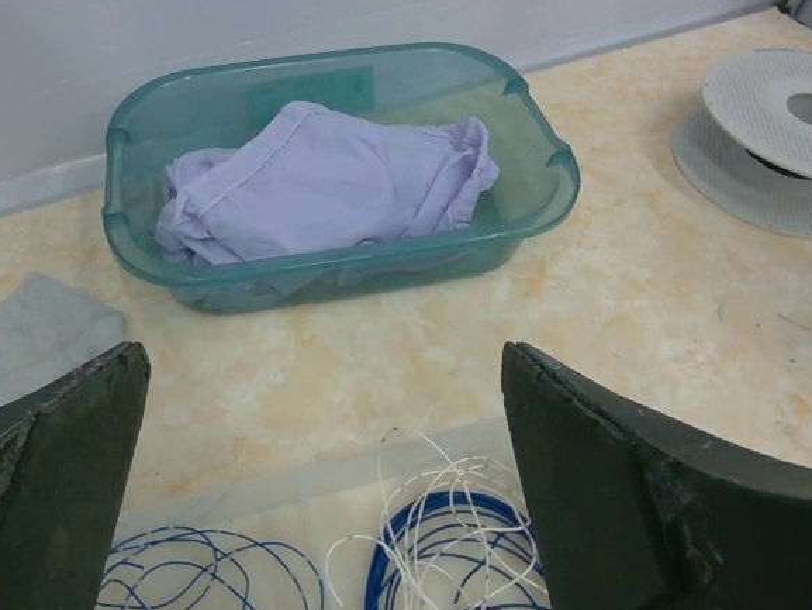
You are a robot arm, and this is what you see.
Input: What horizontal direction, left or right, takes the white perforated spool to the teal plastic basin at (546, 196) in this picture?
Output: Left
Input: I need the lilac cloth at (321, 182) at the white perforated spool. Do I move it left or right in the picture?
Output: Right
